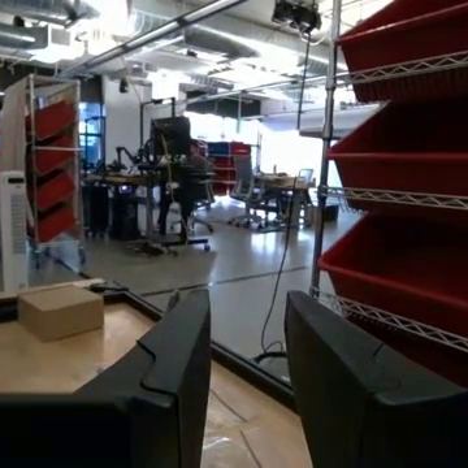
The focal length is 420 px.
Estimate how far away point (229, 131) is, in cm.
626.0
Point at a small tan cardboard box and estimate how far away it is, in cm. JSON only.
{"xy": [60, 311], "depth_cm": 65.2}
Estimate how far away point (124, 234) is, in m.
5.557
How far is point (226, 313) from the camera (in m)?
3.051
